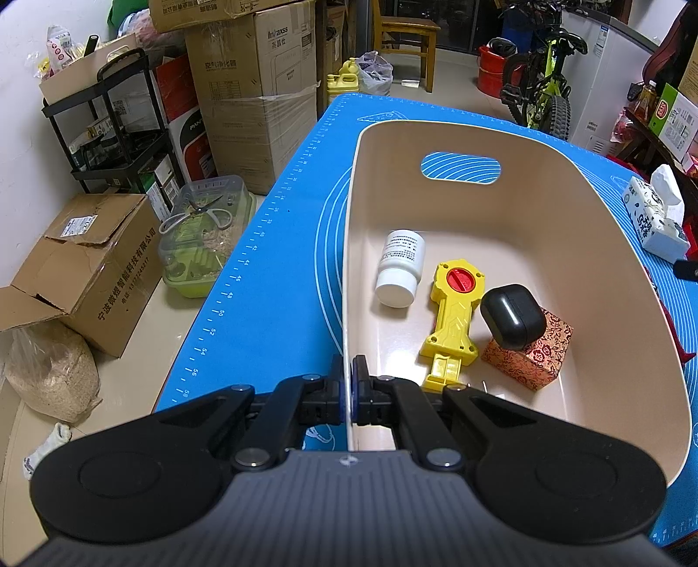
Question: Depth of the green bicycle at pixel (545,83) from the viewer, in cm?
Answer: 78.2

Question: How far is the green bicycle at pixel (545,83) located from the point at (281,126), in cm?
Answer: 88.6

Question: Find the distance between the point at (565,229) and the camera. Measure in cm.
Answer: 25.2

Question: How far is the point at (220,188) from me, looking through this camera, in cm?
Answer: 83.3

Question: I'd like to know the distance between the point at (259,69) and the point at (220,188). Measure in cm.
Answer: 35.1

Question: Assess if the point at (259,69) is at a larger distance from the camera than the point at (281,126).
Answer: No.

